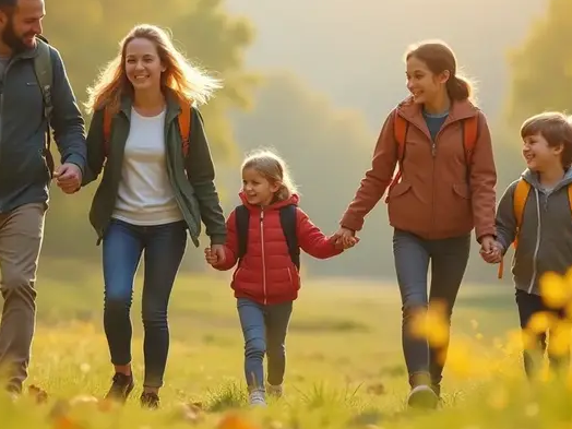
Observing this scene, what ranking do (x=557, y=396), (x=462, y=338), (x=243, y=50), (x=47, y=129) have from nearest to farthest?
(x=557, y=396) → (x=462, y=338) → (x=47, y=129) → (x=243, y=50)

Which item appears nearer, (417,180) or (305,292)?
(417,180)

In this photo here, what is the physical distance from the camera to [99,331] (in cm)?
1738

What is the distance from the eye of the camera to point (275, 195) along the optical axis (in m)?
7.69

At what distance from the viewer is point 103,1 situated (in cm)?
2872

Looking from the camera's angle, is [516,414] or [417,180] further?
[417,180]

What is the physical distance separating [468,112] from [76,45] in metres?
23.4

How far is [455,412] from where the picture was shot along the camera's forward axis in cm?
383

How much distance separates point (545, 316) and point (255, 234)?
137 inches

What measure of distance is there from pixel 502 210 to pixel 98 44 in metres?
23.7

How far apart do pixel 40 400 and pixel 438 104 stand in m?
3.22

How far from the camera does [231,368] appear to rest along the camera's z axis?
12.8m

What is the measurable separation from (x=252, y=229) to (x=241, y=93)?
2794cm

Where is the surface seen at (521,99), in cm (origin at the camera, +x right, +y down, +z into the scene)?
(683, -334, 3303)

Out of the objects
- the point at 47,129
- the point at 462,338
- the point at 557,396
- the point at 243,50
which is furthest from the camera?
the point at 243,50

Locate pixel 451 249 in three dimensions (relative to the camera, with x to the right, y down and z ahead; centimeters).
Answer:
(104, 22, 718)

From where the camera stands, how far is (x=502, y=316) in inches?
1024

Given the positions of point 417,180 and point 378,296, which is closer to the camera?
point 417,180

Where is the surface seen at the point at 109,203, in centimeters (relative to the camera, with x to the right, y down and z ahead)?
(-107, -7, 676)

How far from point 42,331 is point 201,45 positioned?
20.0 meters

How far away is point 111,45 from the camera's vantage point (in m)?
29.6

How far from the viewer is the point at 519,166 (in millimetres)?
60744

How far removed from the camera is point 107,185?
22.3ft
